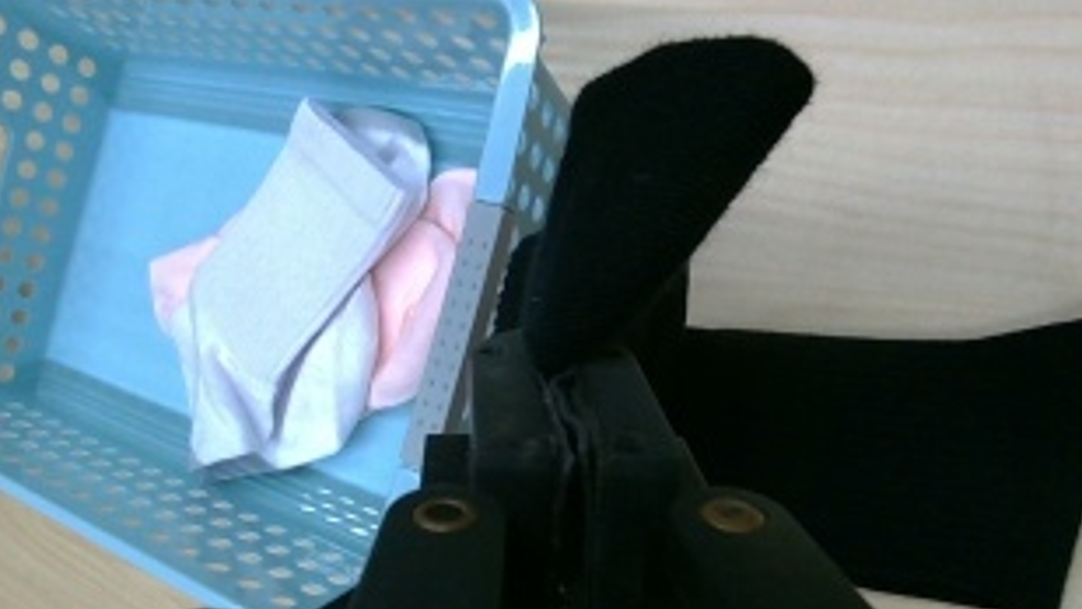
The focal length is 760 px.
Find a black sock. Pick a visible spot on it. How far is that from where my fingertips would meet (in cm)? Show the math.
Where the fingertips would meet: at (537, 404), depth ≈ 11.2 cm
Black sock: at (929, 446), depth ≈ 23.3 cm
Ahead = object depth - fingertip depth = 23.3 - 11.2 = 12.1 cm
Right of the fingertips ≈ 13.1 cm
Down from the fingertips ≈ 2.2 cm
Straight-line distance = √(ahead² + right² + down²) = √(12.1² + 13.1² + 2.2²) = 18.0 cm
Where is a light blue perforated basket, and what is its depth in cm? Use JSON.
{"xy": [141, 71], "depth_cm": 39.9}
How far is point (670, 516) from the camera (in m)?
0.07
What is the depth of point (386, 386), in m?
0.30
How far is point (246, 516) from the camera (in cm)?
32.1
